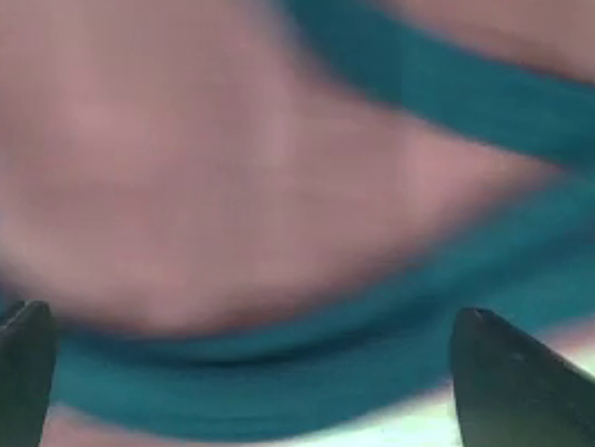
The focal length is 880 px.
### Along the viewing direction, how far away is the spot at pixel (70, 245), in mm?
I'd estimate 180 mm.

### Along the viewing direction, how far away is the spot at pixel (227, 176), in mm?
I'd estimate 174 mm.

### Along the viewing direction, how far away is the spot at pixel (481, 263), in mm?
I'd estimate 178 mm.

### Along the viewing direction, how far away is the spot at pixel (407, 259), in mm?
I'd estimate 179 mm.

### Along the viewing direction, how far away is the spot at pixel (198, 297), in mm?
I'd estimate 183 mm.

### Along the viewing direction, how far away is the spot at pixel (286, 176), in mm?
I'd estimate 174 mm.

